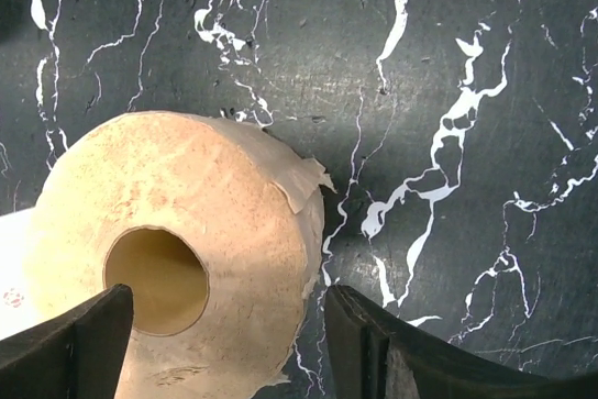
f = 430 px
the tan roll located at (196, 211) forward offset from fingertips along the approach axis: 0.7 inches
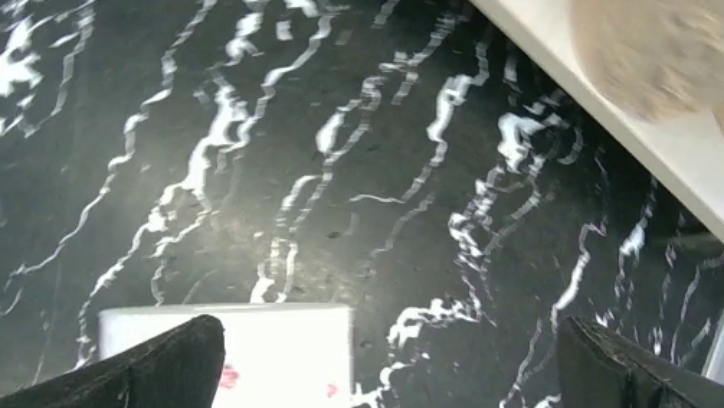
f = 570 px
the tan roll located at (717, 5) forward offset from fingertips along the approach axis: 6.4 inches
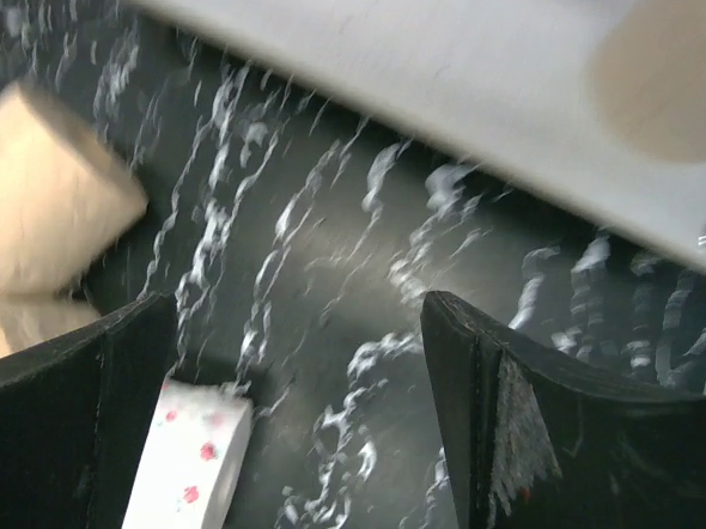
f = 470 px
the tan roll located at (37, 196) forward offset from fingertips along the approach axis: 5.0 inches
